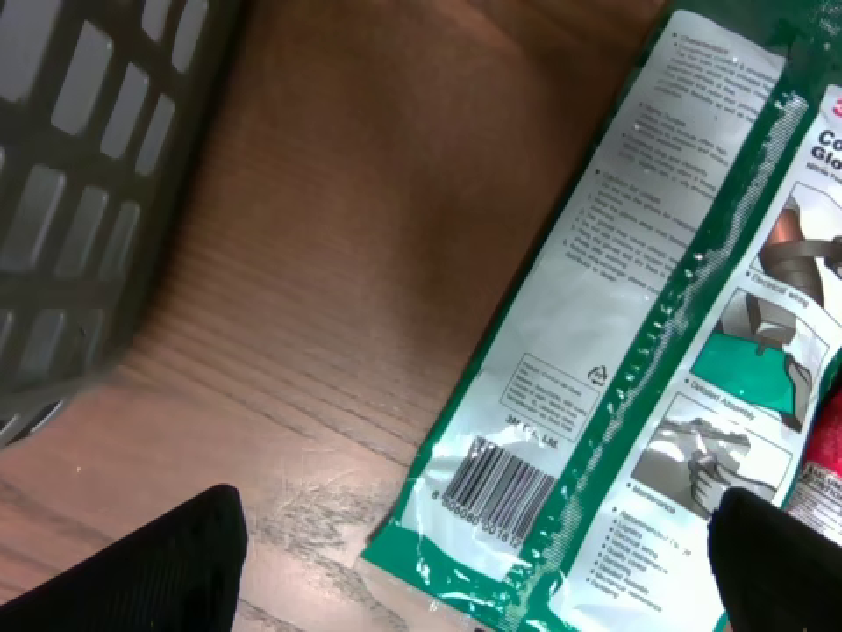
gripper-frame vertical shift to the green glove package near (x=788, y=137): Up by 3.9 centimeters.
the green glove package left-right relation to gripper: Right.
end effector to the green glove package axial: 16.1 centimeters.
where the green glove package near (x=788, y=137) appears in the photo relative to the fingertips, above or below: Above.
